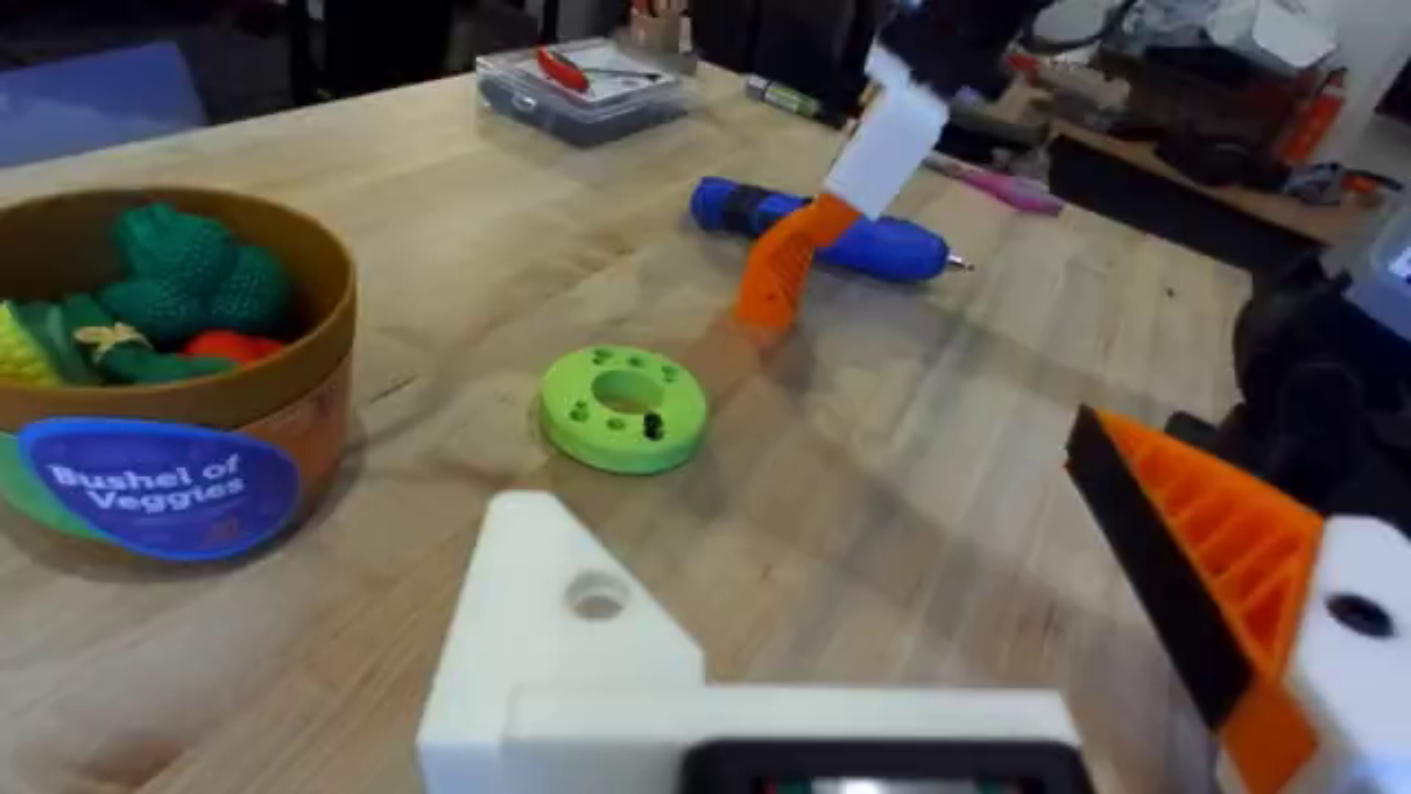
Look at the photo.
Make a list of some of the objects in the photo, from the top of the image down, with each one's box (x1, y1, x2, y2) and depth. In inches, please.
- clear plastic box: [476, 37, 688, 148], 28.6 in
- green marker: [745, 75, 847, 128], 37.0 in
- pink pen: [926, 154, 1065, 216], 33.1 in
- blue screwdriver: [690, 176, 970, 282], 24.3 in
- brown basket: [0, 187, 355, 540], 11.1 in
- green toy broccoli: [99, 203, 293, 348], 12.1 in
- red toy tomato: [183, 331, 284, 366], 12.3 in
- green ring: [540, 346, 708, 474], 17.2 in

